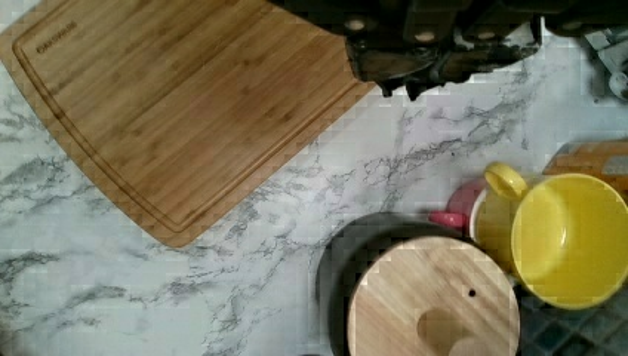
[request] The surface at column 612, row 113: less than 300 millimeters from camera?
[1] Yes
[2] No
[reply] 2
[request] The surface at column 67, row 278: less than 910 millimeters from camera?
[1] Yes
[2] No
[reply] 1
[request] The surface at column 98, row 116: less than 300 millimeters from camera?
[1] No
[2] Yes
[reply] 1
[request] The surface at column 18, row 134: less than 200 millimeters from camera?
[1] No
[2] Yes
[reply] 1
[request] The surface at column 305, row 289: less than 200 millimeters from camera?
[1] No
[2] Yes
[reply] 1
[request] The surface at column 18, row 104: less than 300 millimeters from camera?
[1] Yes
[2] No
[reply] 2
